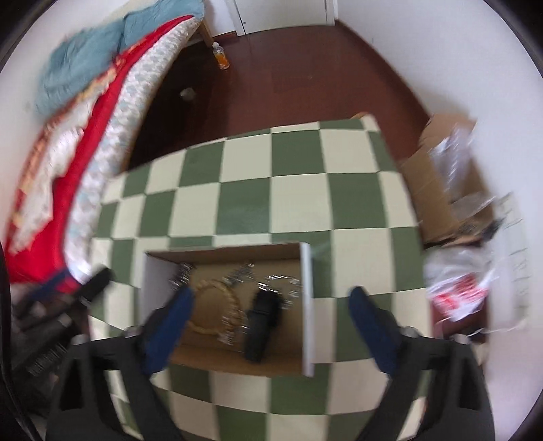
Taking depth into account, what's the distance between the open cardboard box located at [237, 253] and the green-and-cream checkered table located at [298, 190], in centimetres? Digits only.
11.6
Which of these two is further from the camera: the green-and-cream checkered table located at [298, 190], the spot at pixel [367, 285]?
green-and-cream checkered table located at [298, 190]
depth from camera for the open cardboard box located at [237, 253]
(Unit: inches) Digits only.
8.1
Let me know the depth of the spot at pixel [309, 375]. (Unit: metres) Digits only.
0.139
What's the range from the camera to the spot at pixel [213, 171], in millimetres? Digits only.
296
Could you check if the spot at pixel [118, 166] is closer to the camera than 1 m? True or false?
True.
